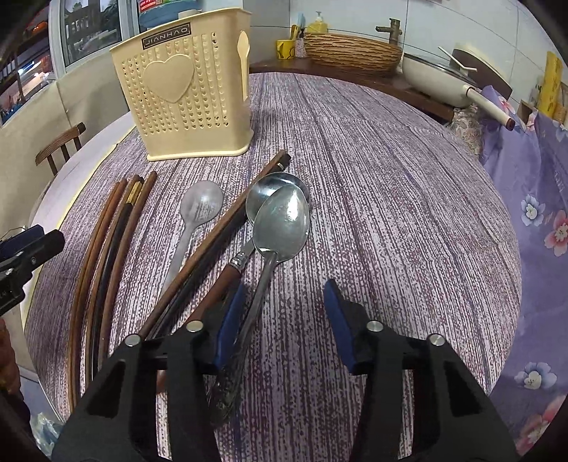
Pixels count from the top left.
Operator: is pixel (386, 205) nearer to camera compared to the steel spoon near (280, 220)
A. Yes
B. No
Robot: B
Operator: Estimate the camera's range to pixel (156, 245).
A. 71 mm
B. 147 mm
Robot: B
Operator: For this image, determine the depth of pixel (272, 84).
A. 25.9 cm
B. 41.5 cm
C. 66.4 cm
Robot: B
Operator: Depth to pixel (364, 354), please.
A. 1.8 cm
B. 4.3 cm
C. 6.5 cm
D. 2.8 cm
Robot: C
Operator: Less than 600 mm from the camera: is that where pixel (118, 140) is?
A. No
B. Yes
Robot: B
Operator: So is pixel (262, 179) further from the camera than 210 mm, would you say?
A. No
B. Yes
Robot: A
